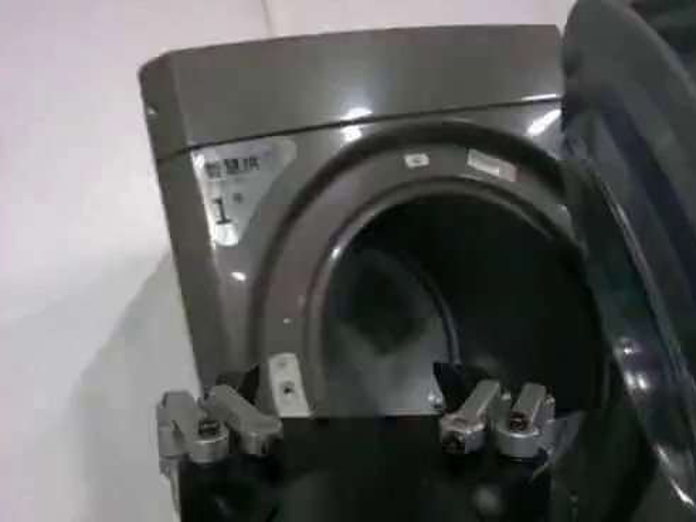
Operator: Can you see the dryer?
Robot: Yes
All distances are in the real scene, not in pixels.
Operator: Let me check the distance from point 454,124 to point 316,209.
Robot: Around 25.3 centimeters
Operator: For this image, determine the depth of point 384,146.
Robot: Around 64.1 centimeters
